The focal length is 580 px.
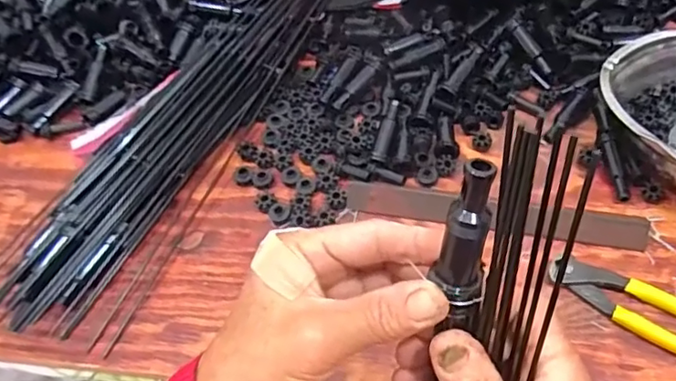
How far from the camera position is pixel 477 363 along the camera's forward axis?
25.3 cm

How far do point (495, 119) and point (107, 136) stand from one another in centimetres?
38.5

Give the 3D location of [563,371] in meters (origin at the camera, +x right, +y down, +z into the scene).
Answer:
(0.100, 0.081, 0.247)

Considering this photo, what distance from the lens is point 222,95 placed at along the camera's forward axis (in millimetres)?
617

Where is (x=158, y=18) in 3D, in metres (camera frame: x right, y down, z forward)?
(-0.195, -0.192, 0.696)

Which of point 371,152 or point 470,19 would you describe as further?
point 470,19

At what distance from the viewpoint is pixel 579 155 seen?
52.8 centimetres

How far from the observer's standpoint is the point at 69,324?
52.7cm

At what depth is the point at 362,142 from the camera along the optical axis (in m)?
0.57

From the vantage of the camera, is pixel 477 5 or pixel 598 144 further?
pixel 477 5

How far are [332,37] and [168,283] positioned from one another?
0.32 m

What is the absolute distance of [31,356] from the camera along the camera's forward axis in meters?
0.52

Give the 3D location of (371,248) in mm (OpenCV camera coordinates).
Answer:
(16, 27, 272)

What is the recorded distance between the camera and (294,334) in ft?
0.81

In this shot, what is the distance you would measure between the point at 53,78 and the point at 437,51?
41.7 centimetres

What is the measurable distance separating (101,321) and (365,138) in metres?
0.28

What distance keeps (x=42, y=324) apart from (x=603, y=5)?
636 millimetres

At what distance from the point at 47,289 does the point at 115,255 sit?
5.6 cm

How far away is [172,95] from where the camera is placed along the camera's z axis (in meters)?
0.62

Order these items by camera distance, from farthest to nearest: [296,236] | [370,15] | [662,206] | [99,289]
[370,15] > [99,289] > [662,206] > [296,236]

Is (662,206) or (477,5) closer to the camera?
(662,206)

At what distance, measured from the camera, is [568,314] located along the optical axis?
44.8 cm

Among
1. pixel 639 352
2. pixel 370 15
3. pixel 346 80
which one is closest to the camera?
pixel 639 352
